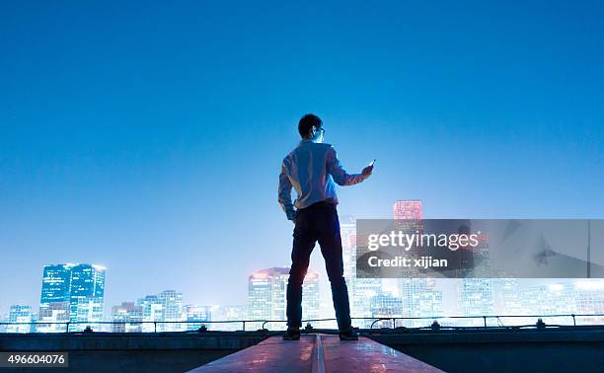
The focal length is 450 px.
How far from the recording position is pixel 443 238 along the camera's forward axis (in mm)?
23000

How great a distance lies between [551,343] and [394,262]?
17082 mm

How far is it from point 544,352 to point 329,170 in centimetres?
518

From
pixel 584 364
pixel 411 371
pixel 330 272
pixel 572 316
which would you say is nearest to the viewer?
pixel 411 371

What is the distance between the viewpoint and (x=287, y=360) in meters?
2.41

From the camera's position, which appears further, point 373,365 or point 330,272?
point 330,272

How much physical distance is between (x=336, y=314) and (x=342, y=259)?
64 cm

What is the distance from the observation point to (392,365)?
204 centimetres

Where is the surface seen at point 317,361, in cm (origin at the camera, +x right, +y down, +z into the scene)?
(8, 87, 224)

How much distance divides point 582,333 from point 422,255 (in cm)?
1339

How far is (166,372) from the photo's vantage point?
8.00m

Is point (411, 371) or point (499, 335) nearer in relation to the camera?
point (411, 371)

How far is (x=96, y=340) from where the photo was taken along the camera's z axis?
27.2ft

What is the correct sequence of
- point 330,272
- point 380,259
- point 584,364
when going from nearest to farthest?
1. point 330,272
2. point 584,364
3. point 380,259

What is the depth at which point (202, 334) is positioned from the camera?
980 cm

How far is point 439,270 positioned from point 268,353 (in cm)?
1977

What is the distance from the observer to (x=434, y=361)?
24.6 ft

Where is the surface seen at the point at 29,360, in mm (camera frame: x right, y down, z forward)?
(-5034, 3214, 8297)

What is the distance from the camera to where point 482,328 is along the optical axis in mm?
10625

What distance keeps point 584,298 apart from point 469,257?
36413 millimetres

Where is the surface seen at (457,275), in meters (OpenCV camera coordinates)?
(9.85, 5.66, 28.50)

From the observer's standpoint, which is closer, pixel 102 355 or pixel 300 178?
pixel 300 178

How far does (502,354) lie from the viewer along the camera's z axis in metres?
7.43
